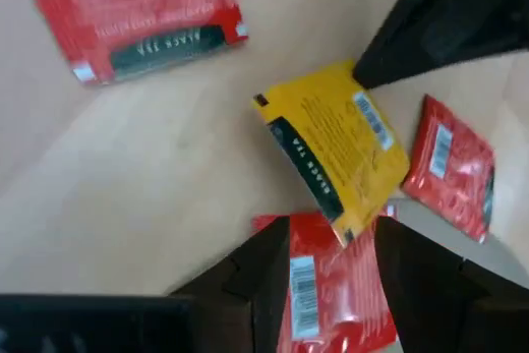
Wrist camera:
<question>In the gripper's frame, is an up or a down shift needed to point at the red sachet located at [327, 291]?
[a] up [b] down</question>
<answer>[b] down</answer>
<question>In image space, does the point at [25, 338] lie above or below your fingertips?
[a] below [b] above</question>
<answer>[a] below</answer>
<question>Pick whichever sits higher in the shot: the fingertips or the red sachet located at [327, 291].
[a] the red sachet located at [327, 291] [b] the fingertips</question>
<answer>[b] the fingertips</answer>
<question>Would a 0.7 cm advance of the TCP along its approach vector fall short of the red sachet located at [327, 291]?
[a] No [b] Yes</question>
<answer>[b] Yes</answer>
